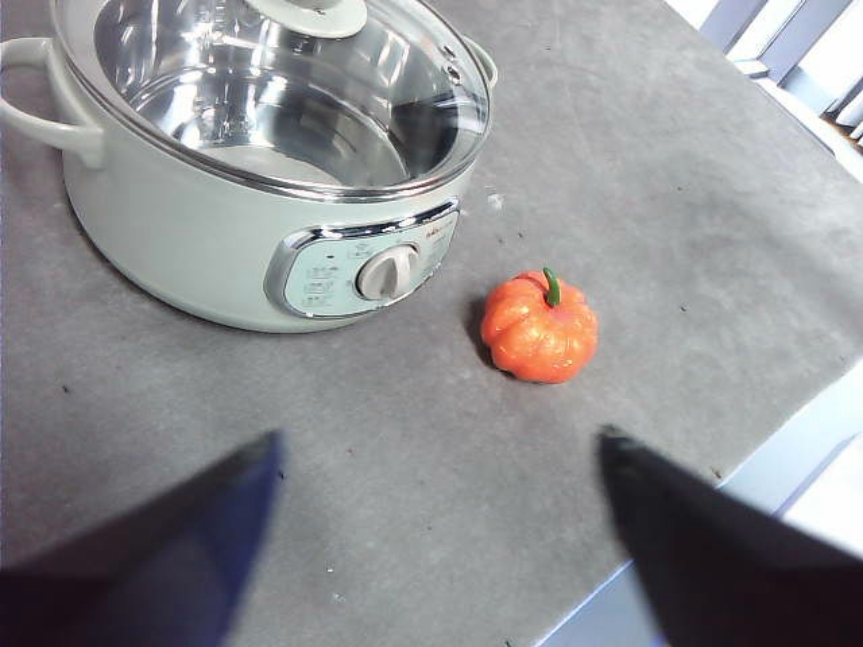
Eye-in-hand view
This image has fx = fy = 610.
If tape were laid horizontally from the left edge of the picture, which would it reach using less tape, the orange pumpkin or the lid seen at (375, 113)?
the lid

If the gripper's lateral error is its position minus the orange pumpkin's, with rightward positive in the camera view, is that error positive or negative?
negative

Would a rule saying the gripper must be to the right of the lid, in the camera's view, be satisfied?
yes

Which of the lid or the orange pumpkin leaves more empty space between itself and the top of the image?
the orange pumpkin

